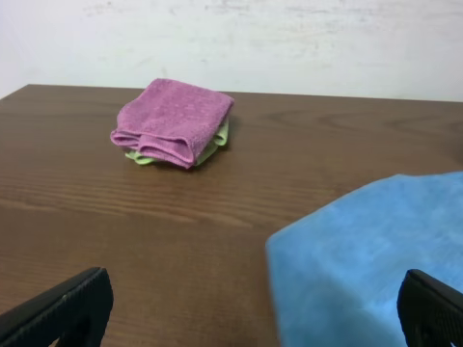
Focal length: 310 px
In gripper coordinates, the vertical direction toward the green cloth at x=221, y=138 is down.
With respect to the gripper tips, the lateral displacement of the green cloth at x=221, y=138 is 4.2 centimetres to the left.
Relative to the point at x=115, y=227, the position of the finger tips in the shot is lower.
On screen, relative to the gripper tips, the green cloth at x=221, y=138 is higher.
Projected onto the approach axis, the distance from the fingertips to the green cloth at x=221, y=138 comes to 32.7 centimetres.
